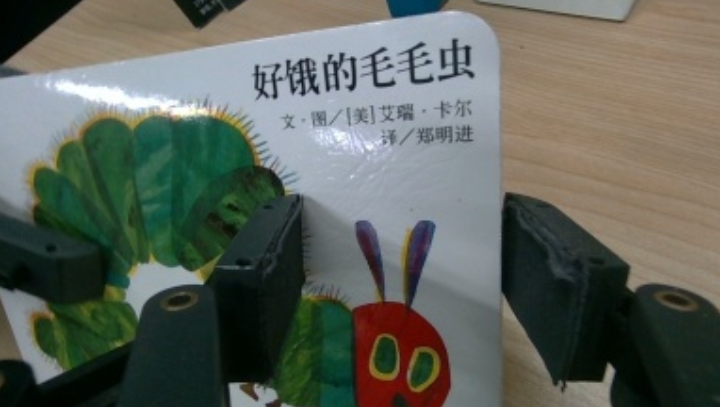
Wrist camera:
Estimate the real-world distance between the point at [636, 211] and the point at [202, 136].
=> about 6 inches
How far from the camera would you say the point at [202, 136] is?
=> about 4 inches
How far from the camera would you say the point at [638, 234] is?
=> about 6 inches
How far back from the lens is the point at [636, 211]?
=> about 6 inches
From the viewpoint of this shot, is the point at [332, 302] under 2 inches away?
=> no
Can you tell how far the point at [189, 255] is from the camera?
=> about 5 inches
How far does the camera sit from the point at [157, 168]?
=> about 5 inches
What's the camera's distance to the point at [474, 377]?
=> about 4 inches
